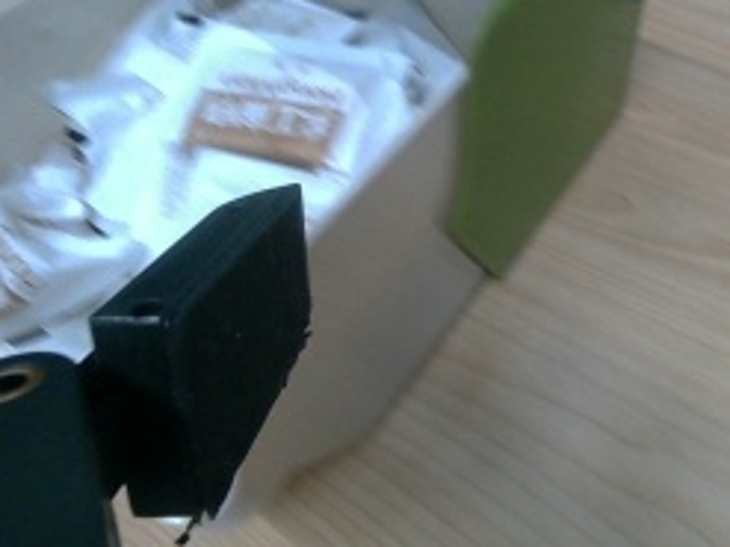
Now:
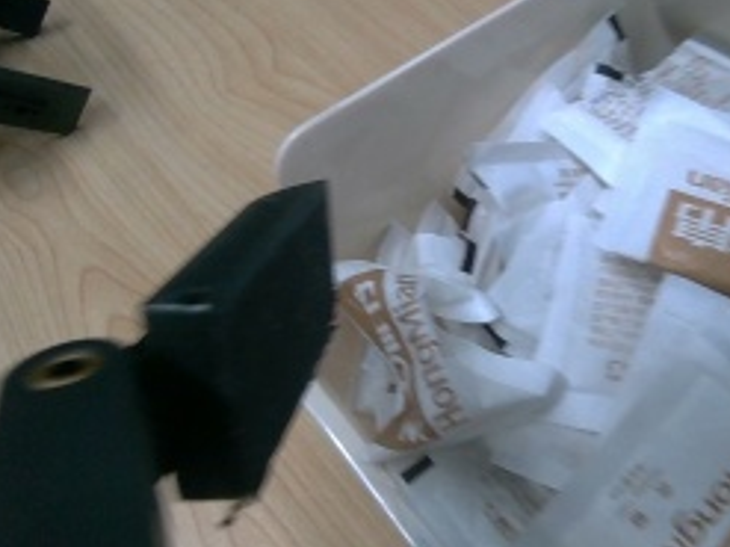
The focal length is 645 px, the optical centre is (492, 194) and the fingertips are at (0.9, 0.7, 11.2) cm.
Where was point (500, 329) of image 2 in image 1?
[98, 222]
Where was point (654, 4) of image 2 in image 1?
out of view
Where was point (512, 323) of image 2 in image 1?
[106, 216]
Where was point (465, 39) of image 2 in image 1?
out of view
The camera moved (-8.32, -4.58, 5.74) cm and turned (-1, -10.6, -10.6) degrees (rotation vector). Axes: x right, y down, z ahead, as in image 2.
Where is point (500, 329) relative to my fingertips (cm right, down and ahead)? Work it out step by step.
Same point in image 1: (98, 222)
Lens distortion: small
With the camera's turn undone = (98, 222) rotated by (1, 10.6, 10.6) degrees = (248, 153)
Shift in x = 248 - 500 = -252 px
Pixels from centre = 248 - 492 = -244 px
Depth = (focal length * move right - pixels from centre * move ahead) / shift = (645 * (-8.32) - (-244) * 5.74) / (-252) = (-5366.4 - (-1400.56)) / (-252) = -3965.84 / (-252) = 15.7 cm
Right of the camera = (x - centre x) * depth / focal length = (500 - 492) * 15.7 / 645 = 0.2 cm
Down from the camera = (y - centre y) * depth / focal length = (329 - 194) * 15.7 / 645 = 3.3 cm
Offset = (right, down, depth) - fingertips = (0.2, 3.3, 15.7) - (0.9, 0.7, 11.2) = (-0.7, 2.6, 4.5) cm
Between the fingers? no
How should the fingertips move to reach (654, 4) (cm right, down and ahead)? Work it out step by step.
Same point in image 1: out of view, so can't triangulate
Depth ~ 19.4 cm
Right of the camera = (x - centre x) * depth / focal length = (654 - 492) * 19.4 / 645 = 4.9 cm
Down from the camera = (y - centre y) * depth / focal length = (4 - 194) * 19.4 / 645 = -5.7 cm
Offset = (right, down, depth) - fingertips = (4.9, -5.7, 19.4) - (0.9, 0.7, 11.2) = (4.0, -6.4, 8.2) cm
Between the fingers? no
